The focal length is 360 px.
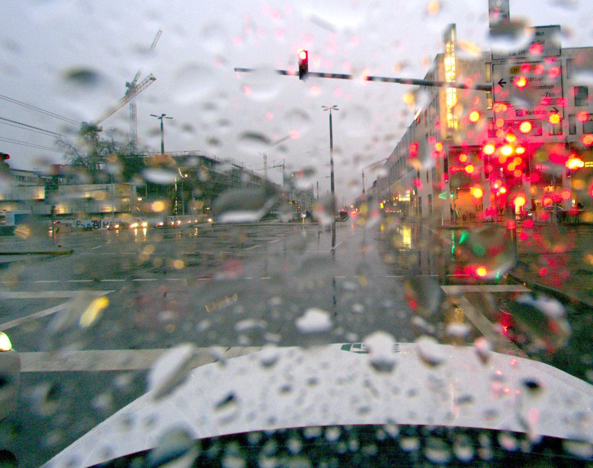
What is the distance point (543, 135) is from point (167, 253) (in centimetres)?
4460

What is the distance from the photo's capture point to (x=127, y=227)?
65.2 m

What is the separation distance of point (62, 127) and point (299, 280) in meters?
9.62

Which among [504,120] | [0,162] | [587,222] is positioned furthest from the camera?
[587,222]

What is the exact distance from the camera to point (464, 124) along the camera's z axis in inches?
391

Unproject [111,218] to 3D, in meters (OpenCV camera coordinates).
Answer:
(-30.04, -2.92, 67.45)

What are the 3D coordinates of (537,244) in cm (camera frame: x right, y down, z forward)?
(878, 42, 1160)

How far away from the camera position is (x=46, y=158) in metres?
12.6

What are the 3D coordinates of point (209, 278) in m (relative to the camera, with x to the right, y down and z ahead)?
(-1.80, 0.95, 8.54)

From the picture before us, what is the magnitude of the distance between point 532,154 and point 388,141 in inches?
825

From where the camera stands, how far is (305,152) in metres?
46.1

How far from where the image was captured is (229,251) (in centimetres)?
1375

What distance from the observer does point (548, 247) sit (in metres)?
10.4

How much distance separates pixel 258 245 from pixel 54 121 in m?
7.78

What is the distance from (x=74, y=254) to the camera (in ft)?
48.4

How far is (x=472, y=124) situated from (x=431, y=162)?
4079 centimetres

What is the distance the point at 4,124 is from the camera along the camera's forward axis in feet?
39.2

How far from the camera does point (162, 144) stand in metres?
50.2

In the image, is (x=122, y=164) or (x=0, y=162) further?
(x=122, y=164)

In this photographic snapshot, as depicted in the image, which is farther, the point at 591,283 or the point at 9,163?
the point at 9,163

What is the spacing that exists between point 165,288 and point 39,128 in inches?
320

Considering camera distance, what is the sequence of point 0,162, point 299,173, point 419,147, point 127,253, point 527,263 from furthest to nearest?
point 419,147
point 299,173
point 127,253
point 0,162
point 527,263

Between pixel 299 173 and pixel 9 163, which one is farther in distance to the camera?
pixel 299 173
